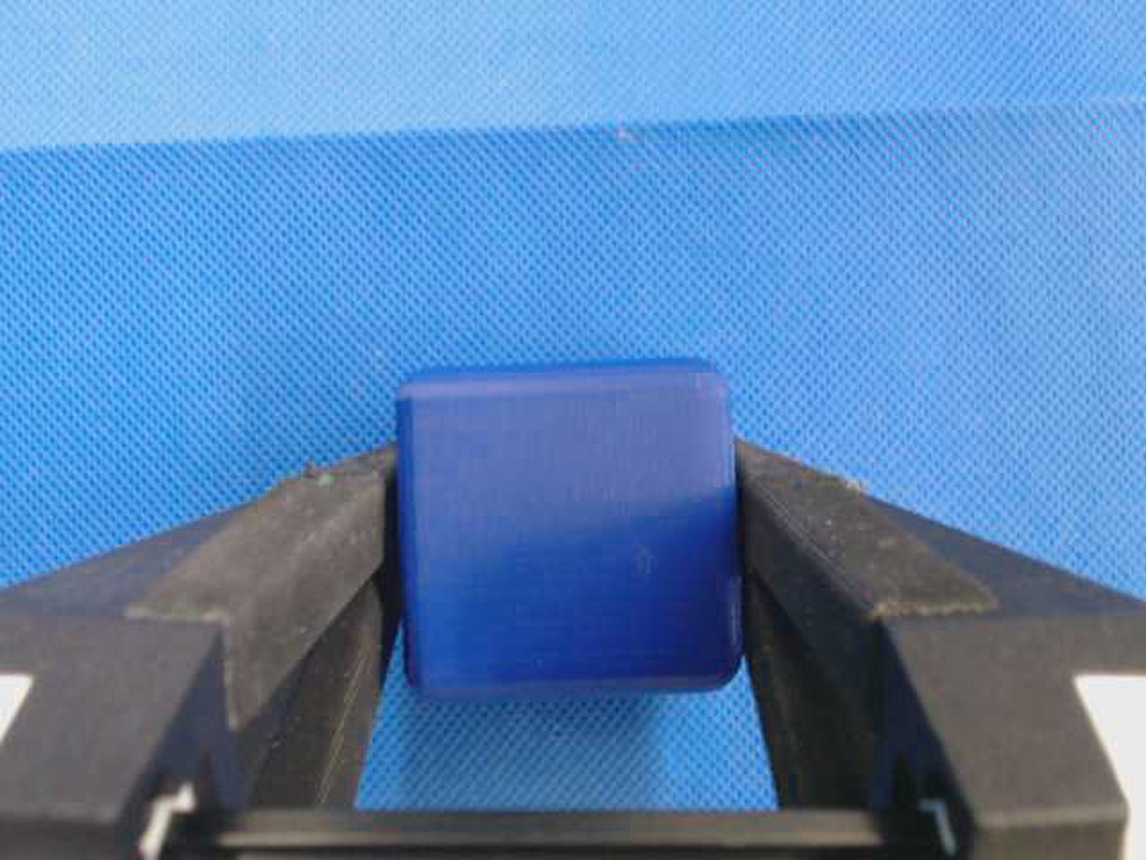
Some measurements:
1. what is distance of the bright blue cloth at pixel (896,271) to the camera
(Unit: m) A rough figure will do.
About 0.18 meters
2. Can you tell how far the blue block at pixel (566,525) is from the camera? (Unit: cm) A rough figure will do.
About 14 centimeters
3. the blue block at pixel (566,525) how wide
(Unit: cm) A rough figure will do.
About 4 centimeters
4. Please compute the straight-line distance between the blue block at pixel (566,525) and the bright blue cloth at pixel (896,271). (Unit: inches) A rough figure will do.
About 3 inches
